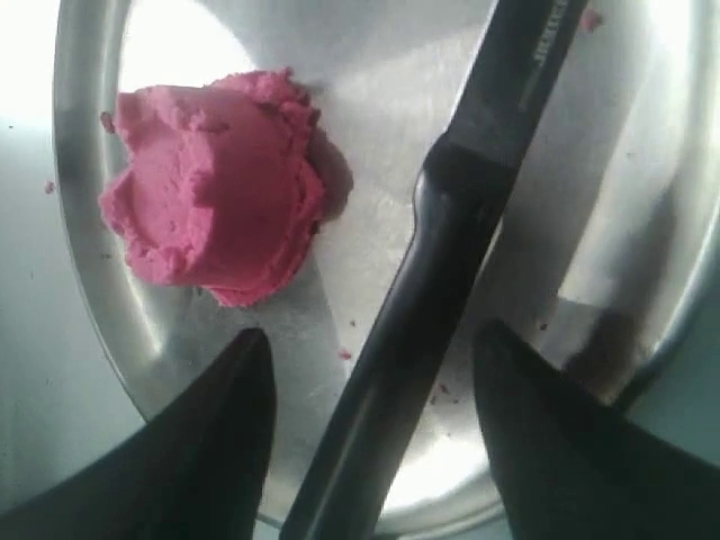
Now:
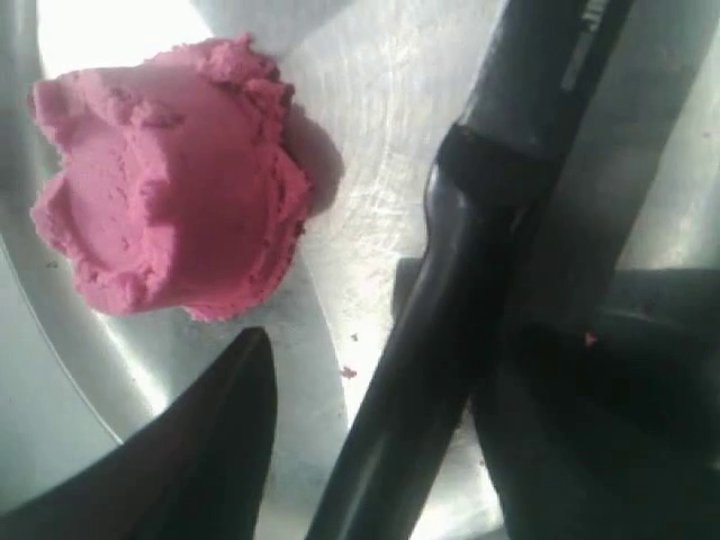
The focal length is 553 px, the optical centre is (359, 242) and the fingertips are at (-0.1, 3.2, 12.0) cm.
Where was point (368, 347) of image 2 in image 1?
[361, 333]
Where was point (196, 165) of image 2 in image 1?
[235, 164]
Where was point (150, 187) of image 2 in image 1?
[197, 175]
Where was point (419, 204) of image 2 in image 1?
[410, 206]
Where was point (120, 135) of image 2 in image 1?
[179, 137]
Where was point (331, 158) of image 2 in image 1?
[345, 172]
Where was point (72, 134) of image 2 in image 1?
[141, 137]
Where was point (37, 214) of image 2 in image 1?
[104, 200]
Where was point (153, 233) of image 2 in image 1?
[196, 213]
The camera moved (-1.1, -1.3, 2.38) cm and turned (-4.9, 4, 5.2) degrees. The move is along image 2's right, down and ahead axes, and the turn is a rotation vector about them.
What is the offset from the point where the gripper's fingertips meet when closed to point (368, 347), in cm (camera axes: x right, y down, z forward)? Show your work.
In image 1: (361, 333)
Lens distortion: small
Without the rotation = (361, 333) rotated by (4.9, -4, -5.2) degrees = (329, 286)
Shift in y = 286 - 347 = -61 px
Pixels from centre = 286 - 242 = 44 px
Depth = (focal length * move down - pixels from centre * move ahead) / shift = (553 * (-1.3) - 44 * 2.38) / (-61) = (-718.9 - 104.72) / (-61) = -823.62 / (-61) = 13.5 cm
Right of the camera = (x - centre x) * depth / focal length = (368 - 359) * 13.5 / 553 = 0.2 cm
Down from the camera = (y - centre y) * depth / focal length = (347 - 242) * 13.5 / 553 = 2.6 cm
Offset = (right, down, depth) - fingertips = (0.2, 2.6, 13.5) - (-0.1, 3.2, 12.0) = (0.3, -0.6, 1.5) cm
If I closed now, would that point be between the fingertips? no
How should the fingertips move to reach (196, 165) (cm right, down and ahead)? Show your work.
In image 1: (235, 164)
Lens distortion: small
Without the rotation = (235, 164) rotated by (4.9, -4, -5.2) degrees = (182, 127)
Shift in y = 127 - 165 = -38 px
Pixels from centre = 127 - 242 = -115 px
Depth = (focal length * move down - pixels from centre * move ahead) / shift = (553 * (-1.3) - (-115) * 2.38) / (-38) = (-718.9 - (-273.7)) / (-38) = -445.2 / (-38) = 11.7 cm
Right of the camera = (x - centre x) * depth / focal length = (196 - 359) * 11.7 / 553 = -3.4 cm
Down from the camera = (y - centre y) * depth / focal length = (165 - 242) * 11.7 / 553 = -1.6 cm
Offset = (right, down, depth) - fingertips = (-3.4, -1.6, 11.7) - (-0.1, 3.2, 12.0) = (-3.3, -4.8, -0.3) cm
If I closed now, would that point be between the fingertips? no
